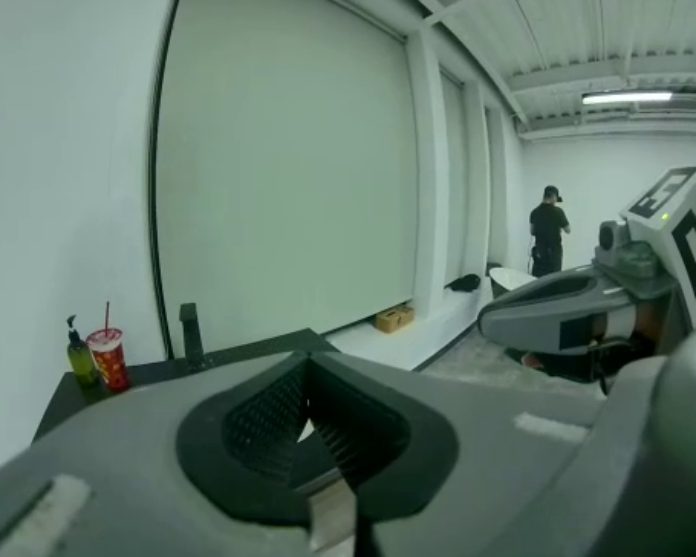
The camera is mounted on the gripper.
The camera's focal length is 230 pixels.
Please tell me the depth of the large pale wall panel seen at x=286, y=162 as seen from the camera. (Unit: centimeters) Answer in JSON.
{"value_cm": 85.1}

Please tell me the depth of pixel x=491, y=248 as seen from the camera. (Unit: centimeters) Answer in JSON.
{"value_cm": 264.3}

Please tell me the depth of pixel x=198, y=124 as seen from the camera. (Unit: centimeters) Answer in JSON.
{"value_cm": 58.7}

